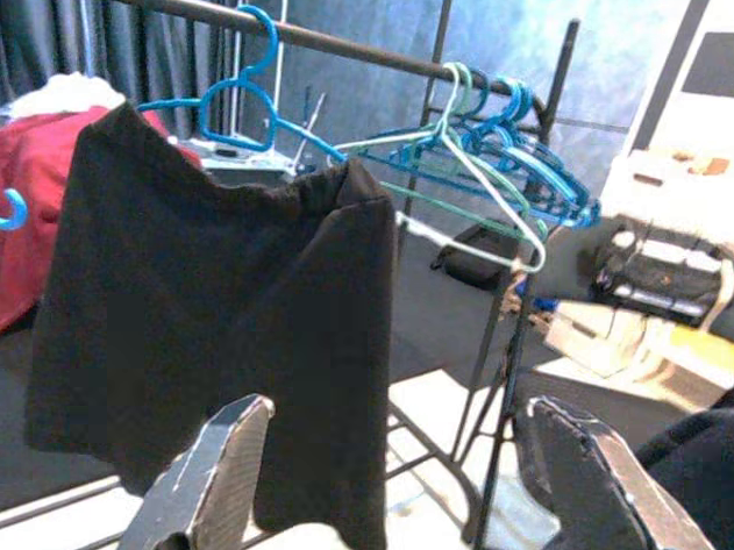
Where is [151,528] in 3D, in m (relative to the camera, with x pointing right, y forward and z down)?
(-0.031, 0.068, 0.037)

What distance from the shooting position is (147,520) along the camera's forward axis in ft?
0.23

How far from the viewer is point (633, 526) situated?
0.233ft

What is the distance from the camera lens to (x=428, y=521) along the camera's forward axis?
0.91 metres

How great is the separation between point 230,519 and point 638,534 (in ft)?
0.22

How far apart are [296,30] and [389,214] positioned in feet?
0.58

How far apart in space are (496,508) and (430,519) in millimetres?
141

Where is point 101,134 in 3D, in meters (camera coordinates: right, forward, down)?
(-0.236, 0.415, -0.125)

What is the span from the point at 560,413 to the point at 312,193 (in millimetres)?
331

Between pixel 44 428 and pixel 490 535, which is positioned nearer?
pixel 44 428

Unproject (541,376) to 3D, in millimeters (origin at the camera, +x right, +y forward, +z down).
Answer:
(326, 870, 189)

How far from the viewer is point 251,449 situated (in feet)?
0.32

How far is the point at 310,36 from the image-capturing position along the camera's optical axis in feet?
1.33

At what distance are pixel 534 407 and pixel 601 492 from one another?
2.9 centimetres

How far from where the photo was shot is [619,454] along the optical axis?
8.2 centimetres

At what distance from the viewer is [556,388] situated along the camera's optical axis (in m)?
0.84

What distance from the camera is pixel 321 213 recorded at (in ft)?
1.34

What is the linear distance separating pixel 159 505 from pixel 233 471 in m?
0.01

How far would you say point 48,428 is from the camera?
48.3 centimetres
